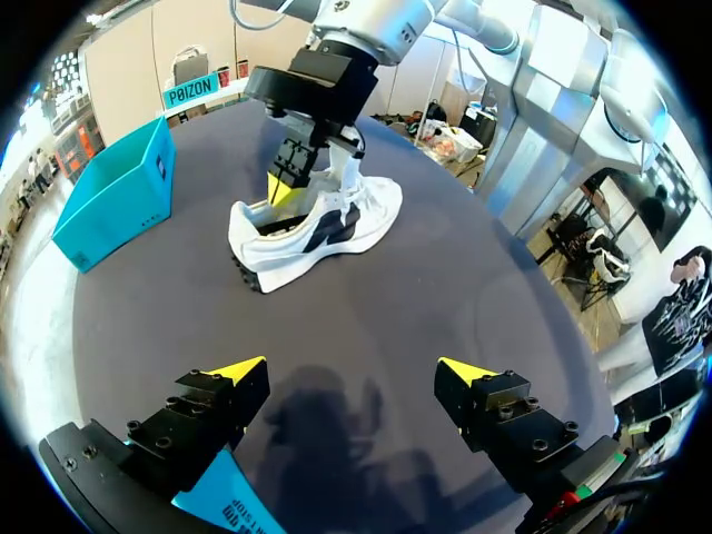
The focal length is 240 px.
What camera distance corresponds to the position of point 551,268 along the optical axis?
4.843ft

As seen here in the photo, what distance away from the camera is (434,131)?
212.0cm

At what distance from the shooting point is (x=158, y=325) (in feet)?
0.843

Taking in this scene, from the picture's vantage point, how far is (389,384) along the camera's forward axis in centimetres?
26.5

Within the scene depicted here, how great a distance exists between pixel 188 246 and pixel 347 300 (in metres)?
0.293

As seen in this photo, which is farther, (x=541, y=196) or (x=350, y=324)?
(x=541, y=196)

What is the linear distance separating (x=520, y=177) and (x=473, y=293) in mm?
531

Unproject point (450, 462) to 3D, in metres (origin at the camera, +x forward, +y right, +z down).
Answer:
(0.210, 0.123, 0.244)

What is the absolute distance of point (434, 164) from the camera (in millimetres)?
546

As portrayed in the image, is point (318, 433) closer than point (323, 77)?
No

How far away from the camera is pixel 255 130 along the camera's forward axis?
22.36 inches

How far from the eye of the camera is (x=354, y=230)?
0.332 metres

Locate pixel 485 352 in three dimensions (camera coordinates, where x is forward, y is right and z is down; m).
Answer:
(0.297, 0.196, 0.118)

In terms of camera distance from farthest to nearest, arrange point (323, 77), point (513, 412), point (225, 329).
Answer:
point (225, 329), point (323, 77), point (513, 412)

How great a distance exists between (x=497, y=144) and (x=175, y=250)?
99.0 cm

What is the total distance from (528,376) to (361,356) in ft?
0.934

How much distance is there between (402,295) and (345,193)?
16.3 centimetres

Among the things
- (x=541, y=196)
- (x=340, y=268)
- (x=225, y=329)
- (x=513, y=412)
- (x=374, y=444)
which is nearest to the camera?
(x=513, y=412)

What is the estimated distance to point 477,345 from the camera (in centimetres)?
30.2

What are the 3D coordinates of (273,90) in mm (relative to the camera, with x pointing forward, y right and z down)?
(121, -57, -128)

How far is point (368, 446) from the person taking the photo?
22.1cm

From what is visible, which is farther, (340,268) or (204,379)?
(340,268)

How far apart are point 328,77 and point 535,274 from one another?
0.507 m
